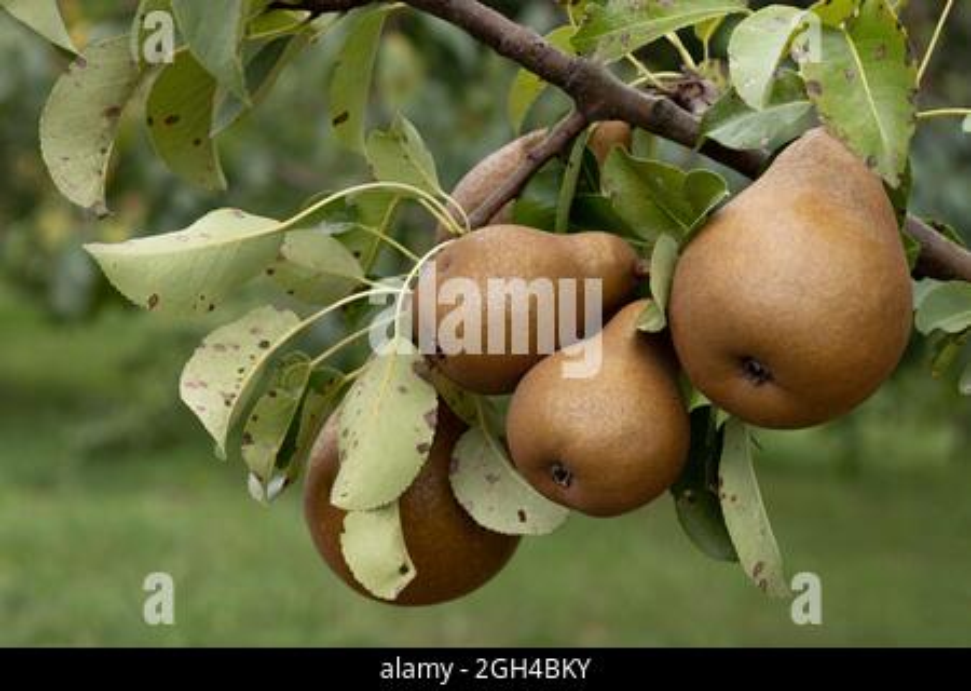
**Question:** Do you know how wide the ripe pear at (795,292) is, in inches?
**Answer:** 2.8 in

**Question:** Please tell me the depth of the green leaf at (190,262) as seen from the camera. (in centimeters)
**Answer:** 85.9 cm

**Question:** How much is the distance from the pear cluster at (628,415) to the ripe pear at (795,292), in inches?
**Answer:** 2.7 in

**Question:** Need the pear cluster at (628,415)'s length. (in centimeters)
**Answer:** 20.1 cm

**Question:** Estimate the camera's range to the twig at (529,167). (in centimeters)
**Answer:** 88.3 cm

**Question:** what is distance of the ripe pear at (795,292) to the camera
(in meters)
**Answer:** 0.790 m

